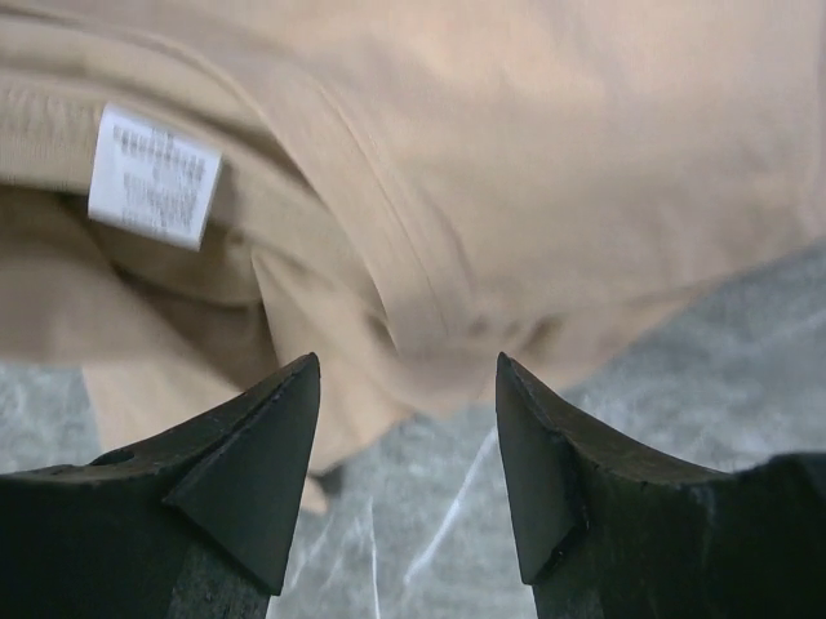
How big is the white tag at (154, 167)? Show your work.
Physical span ≈ 3.2 cm
Edge pixels: (135, 231), (167, 127)
Apparent span = √((167 − 135)² + (231 − 127)²) = 109 px
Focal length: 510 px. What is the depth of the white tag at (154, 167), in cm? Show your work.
Distance from the camera = focal length × physical span / apparent span = 510 × 3.2 / 109 = 15.0 cm
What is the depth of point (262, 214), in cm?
15.5
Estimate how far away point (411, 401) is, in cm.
18.8
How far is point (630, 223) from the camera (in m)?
0.155
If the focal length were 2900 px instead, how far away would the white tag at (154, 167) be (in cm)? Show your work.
Distance from the camera = focal length × physical span / apparent span = 2900 × 3.2 / 109 = 85.1 cm
